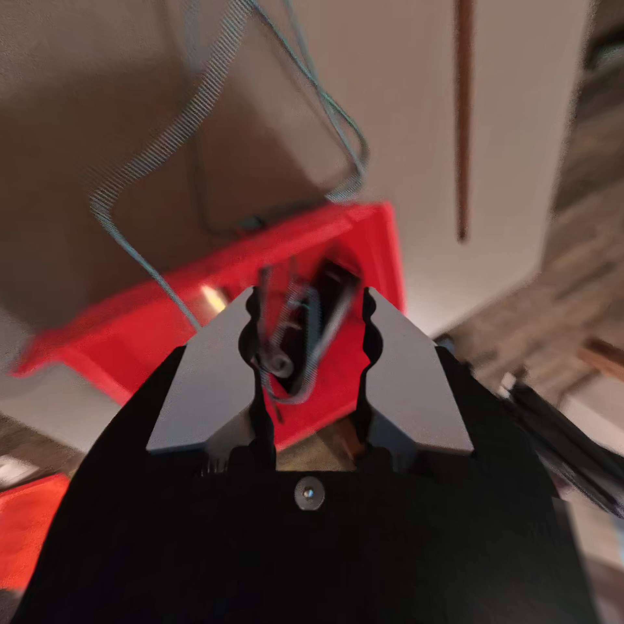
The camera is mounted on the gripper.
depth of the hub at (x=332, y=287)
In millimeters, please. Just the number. 292
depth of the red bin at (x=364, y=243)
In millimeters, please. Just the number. 253
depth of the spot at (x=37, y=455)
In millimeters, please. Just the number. 1112
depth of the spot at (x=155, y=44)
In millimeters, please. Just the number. 184
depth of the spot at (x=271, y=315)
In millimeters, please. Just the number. 324
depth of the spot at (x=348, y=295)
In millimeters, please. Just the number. 286
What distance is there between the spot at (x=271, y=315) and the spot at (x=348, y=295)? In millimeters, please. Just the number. 100
